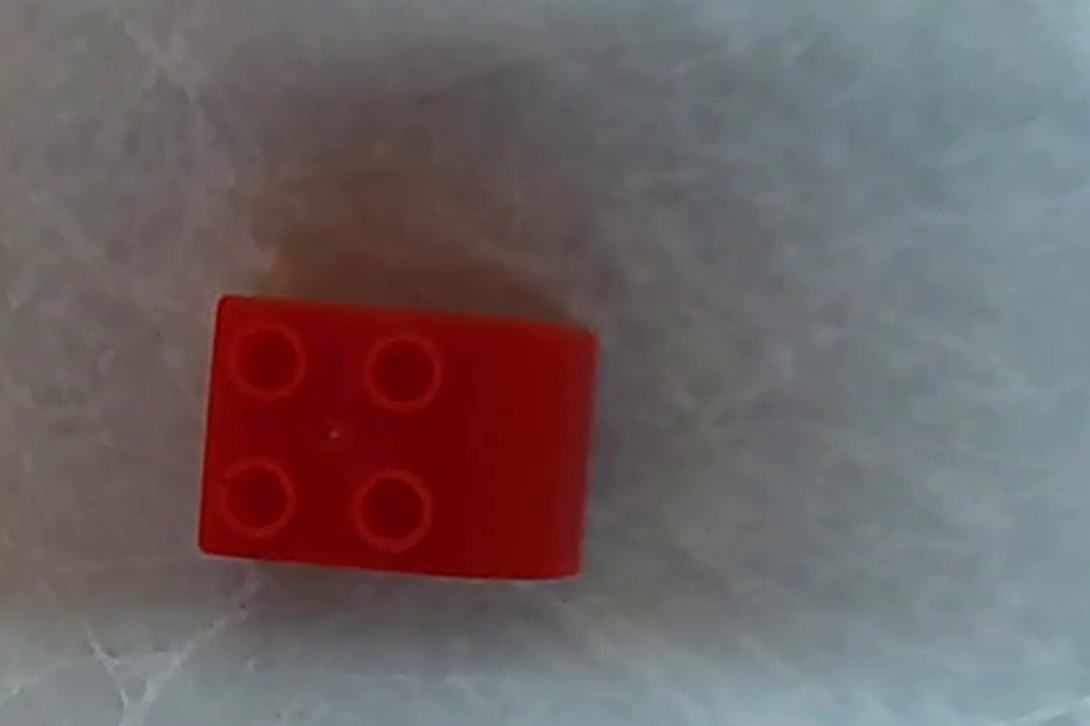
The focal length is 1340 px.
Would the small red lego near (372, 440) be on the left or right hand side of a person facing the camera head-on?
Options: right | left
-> right
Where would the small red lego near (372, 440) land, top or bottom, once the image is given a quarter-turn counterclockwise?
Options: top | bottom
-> bottom
